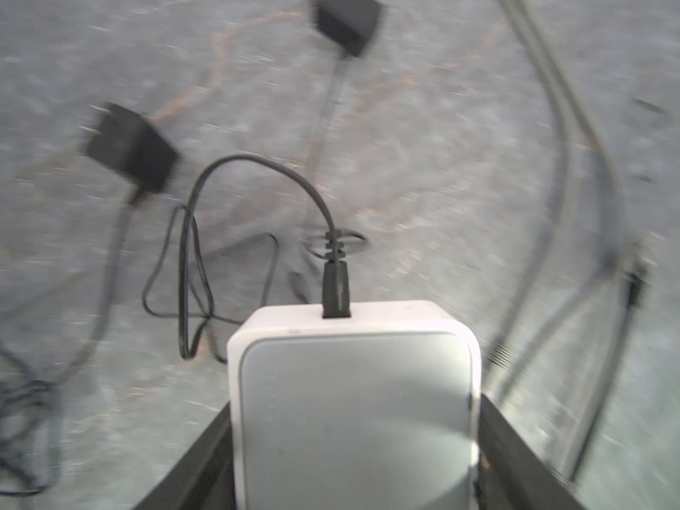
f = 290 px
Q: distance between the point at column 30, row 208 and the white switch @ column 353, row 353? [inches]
~10.8 inches

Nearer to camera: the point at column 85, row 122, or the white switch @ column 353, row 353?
the white switch @ column 353, row 353

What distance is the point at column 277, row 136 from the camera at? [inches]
~9.4 inches

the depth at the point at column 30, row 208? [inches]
~8.6 inches

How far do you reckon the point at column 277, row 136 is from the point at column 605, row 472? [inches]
~14.5 inches

